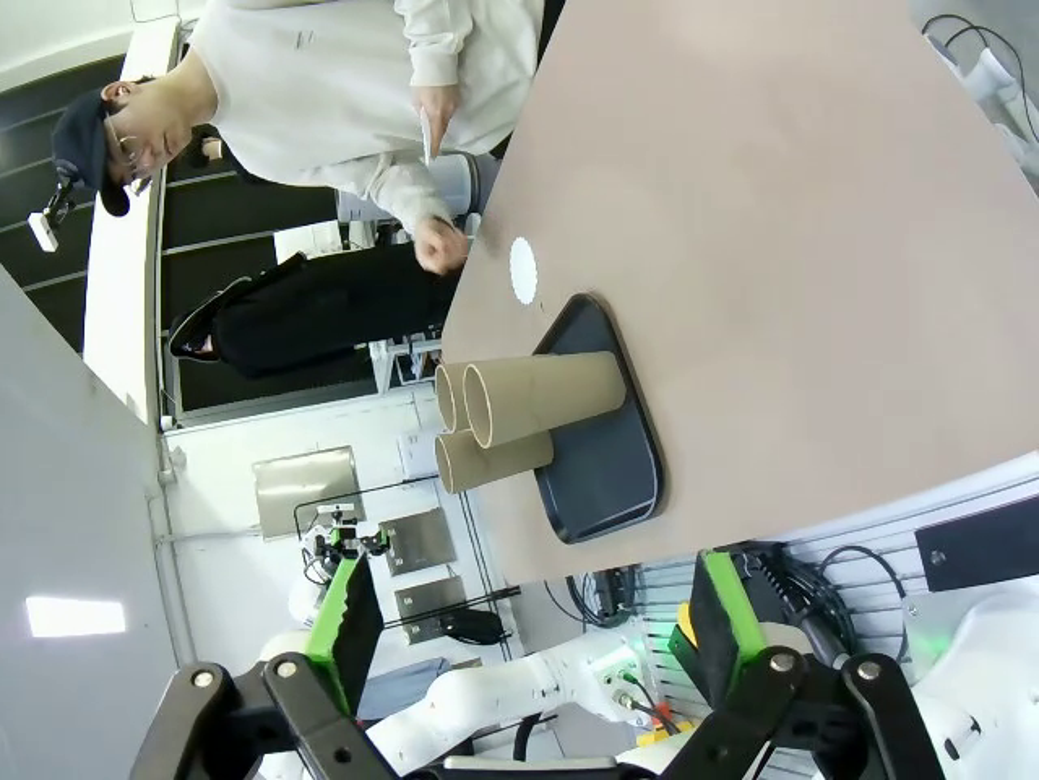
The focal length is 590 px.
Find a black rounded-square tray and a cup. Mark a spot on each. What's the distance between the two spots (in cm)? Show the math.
Black rounded-square tray: at (601, 486), depth ≈ 71.8 cm
Cup: at (517, 397), depth ≈ 56.5 cm
Gap in the image plane ≈ 14.8 cm
Depth gap = 71.8 - 56.5 = 15.3 cm
Distance = √(gap in the image plane² + depth gap²) = √(14.8² + 15.3²) = 21.3 cm
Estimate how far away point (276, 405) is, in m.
4.142
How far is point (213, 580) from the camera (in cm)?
363.2
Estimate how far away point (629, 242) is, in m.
0.564
